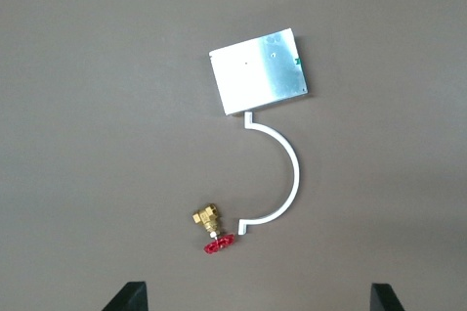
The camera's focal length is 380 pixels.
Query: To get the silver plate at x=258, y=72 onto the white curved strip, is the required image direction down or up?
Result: down
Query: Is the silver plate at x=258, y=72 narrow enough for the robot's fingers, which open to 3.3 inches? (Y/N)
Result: N
